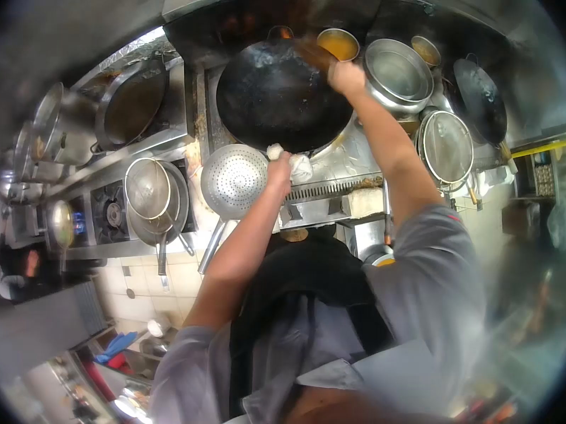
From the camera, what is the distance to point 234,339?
241mm

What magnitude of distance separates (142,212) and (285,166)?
0.643m

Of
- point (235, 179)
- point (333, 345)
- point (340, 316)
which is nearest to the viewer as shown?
point (333, 345)

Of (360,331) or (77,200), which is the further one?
(77,200)

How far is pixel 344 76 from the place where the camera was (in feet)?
1.518

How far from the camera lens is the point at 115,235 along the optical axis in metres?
0.866

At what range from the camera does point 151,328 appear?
1.326m

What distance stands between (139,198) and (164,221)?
17.2cm

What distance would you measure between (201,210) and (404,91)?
0.992 metres

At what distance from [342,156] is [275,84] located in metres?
0.367

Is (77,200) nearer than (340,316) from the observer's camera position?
No

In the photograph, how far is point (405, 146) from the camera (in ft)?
1.173

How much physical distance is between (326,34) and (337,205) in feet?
2.259

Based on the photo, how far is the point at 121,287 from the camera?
159.0cm

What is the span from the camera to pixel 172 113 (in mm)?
687

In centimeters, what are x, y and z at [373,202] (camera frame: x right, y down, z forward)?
(32.1, -3.2, 72.6)

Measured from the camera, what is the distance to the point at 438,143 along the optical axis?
0.564 m

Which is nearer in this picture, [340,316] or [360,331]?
[360,331]

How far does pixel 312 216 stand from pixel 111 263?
6.485 ft

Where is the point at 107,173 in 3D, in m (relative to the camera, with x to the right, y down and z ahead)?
(-0.878, -0.183, 0.817)

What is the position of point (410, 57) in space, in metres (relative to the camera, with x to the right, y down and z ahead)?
(0.546, -0.639, 0.619)

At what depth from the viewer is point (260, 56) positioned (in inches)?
24.47

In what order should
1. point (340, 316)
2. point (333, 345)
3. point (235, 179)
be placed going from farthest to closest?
point (235, 179) > point (340, 316) > point (333, 345)
